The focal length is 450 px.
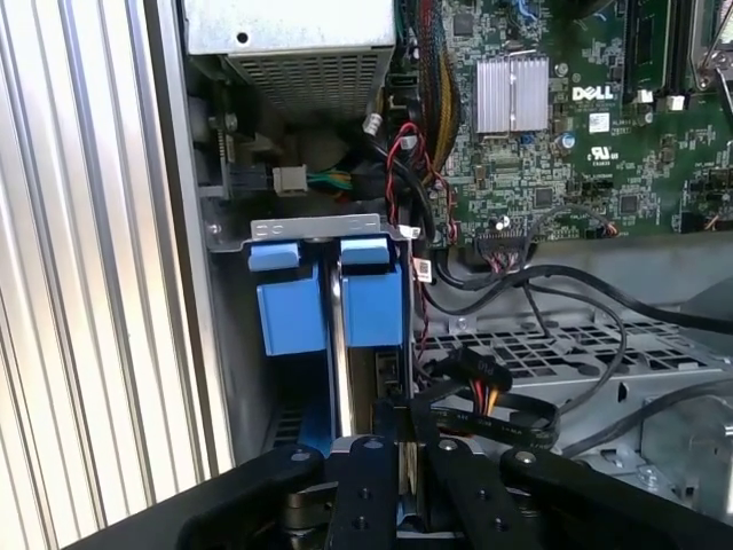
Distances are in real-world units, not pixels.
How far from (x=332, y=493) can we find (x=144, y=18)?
30.5 centimetres

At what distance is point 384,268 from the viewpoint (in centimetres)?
16.1

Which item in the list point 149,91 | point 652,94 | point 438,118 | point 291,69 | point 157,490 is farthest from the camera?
point 157,490

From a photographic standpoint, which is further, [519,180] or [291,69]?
[519,180]

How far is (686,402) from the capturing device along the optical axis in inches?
8.09

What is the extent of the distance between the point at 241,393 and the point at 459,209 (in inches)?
7.00

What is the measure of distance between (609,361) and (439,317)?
10.8 cm

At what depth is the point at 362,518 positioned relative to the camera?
8.0 cm

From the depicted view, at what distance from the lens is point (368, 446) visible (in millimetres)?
111

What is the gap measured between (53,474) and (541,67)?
0.445 m

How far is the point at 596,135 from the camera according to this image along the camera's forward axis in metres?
0.287

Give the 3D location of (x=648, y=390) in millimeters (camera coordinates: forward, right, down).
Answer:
(234, 147, 57)

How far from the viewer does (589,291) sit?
31.6 centimetres

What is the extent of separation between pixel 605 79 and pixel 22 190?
0.384m

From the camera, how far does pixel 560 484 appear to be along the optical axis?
94mm

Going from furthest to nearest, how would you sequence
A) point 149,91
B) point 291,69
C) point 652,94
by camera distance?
point 149,91
point 652,94
point 291,69

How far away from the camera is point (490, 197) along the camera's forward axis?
0.291m

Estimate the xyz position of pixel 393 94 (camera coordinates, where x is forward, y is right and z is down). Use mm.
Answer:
(270, 15, -111)

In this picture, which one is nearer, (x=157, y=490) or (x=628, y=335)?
(x=628, y=335)

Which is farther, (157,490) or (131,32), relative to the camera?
(157,490)

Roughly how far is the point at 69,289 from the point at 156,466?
0.484ft

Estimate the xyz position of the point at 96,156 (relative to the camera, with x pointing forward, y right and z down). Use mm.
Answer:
(295, -179, -82)

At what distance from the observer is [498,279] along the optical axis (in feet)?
0.965
